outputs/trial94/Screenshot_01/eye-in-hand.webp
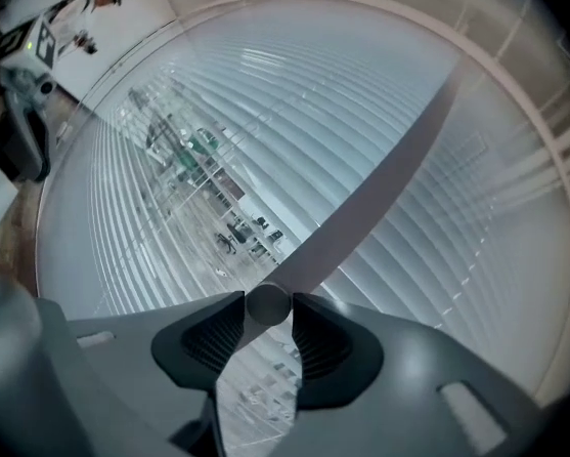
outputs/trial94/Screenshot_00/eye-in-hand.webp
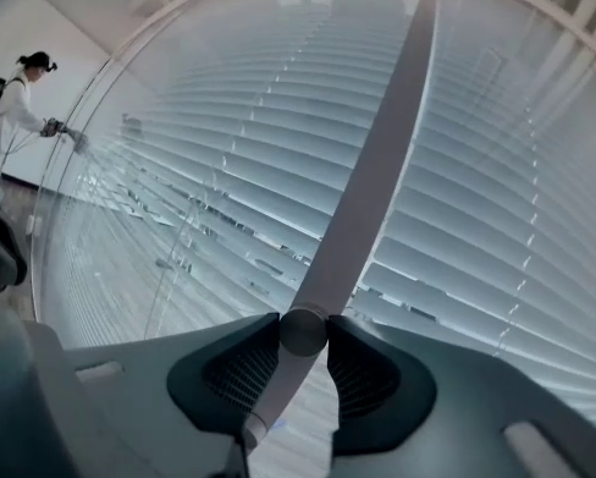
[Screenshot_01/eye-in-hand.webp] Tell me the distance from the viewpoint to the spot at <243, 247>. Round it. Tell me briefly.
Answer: 19 cm.
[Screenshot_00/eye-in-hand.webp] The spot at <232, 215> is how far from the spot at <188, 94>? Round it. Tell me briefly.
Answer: About 29 cm.
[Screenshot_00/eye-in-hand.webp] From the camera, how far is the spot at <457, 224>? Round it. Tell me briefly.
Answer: Roughly 14 cm.
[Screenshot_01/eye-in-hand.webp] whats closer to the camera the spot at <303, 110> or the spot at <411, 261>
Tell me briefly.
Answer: The spot at <411, 261>, it seems.
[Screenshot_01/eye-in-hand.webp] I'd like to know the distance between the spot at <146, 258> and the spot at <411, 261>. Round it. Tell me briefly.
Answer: Best guess: 37 cm.
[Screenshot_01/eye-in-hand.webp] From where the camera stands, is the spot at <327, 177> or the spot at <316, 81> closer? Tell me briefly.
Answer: Going with the spot at <327, 177>.
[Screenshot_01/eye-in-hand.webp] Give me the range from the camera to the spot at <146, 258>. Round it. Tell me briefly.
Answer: It's about 19 cm away.
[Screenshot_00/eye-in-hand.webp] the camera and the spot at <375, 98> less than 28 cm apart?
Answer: Yes
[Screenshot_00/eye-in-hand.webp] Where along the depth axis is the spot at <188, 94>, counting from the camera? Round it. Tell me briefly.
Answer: 27 cm.
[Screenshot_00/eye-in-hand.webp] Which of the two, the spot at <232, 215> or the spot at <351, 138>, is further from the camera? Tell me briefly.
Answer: The farther one is the spot at <232, 215>.
